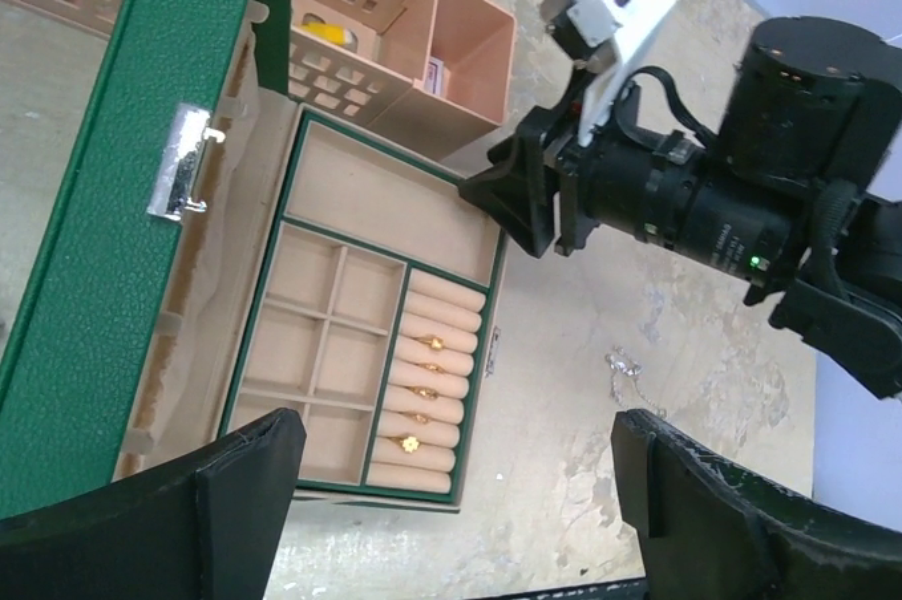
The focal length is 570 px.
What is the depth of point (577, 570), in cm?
52.0
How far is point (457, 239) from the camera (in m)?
0.409
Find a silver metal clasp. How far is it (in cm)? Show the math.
Pixel: (190, 133)
Edge pixels: (173, 221), (205, 110)
Apparent span = sqrt((205 - 173)^2 + (221 - 110)^2) = 116 px
Real span: about 3.3 cm
Depth = focal length * real span / apparent span = 570 * 3.3 / 116 = 16.2 cm
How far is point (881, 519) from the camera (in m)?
0.741
